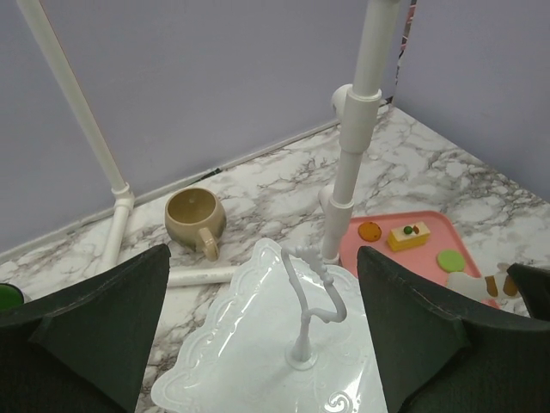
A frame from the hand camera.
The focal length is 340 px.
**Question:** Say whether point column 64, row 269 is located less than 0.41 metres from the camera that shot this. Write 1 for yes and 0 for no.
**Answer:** 0

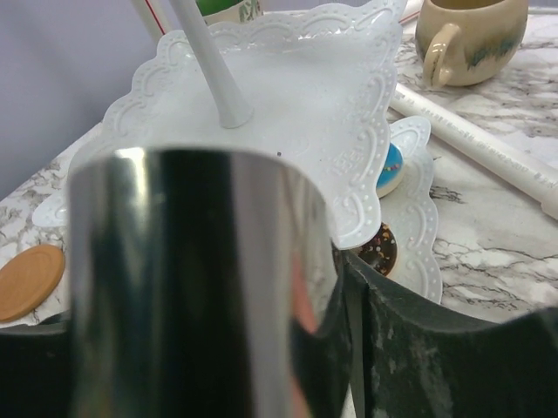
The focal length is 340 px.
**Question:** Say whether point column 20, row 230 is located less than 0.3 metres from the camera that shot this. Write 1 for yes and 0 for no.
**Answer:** 0

